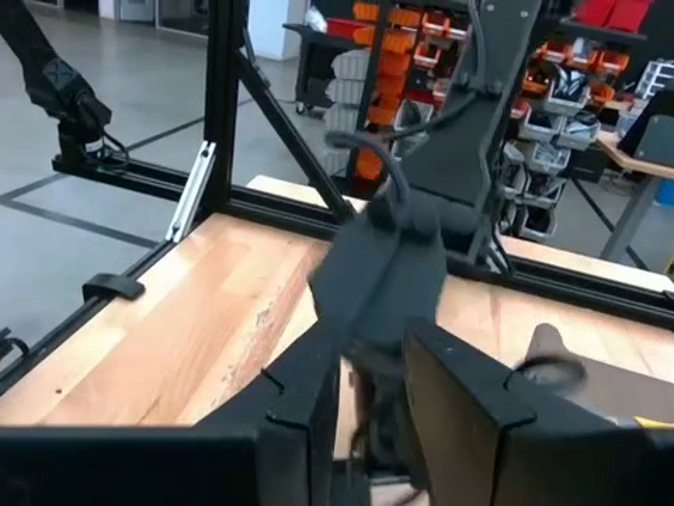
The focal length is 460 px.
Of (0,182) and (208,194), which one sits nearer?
(208,194)

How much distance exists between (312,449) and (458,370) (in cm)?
2.9

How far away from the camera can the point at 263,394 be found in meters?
0.066

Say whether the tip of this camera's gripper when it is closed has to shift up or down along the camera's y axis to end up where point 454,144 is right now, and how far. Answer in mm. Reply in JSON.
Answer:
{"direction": "up", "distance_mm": 91}

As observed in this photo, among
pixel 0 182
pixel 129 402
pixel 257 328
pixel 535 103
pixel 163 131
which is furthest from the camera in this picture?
pixel 163 131

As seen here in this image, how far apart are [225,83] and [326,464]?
0.597m

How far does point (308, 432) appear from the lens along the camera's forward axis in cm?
5.8

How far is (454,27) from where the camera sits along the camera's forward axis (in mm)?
2115

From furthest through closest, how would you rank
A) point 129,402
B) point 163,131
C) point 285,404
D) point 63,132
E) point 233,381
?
point 163,131
point 63,132
point 233,381
point 129,402
point 285,404

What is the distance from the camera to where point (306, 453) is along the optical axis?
0.184 ft

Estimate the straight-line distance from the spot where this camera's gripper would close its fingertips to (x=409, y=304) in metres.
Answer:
0.099

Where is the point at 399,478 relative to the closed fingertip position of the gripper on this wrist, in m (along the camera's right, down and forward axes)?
(0.029, 0.112, 0.155)

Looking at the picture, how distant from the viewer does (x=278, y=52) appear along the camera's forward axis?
494.2 centimetres

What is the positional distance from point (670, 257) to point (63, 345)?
348.5 cm

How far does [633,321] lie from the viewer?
0.631 m

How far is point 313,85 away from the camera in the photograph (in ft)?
12.168

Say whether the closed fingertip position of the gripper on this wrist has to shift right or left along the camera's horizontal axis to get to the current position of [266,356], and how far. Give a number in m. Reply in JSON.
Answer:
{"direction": "left", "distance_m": 0.078}

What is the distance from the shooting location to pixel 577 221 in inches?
127.89

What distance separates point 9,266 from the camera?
1825mm

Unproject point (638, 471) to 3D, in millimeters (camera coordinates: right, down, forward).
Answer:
(24, 18, 37)

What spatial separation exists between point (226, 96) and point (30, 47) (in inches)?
10.69

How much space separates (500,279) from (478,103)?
391 millimetres

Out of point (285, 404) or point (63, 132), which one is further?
point (63, 132)

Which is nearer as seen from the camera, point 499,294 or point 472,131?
point 472,131

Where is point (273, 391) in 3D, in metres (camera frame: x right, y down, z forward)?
(-0.010, 0.021, 0.067)

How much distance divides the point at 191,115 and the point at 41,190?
160.6cm

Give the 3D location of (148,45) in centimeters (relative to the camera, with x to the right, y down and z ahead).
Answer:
(-228.9, -250.8, 542.4)
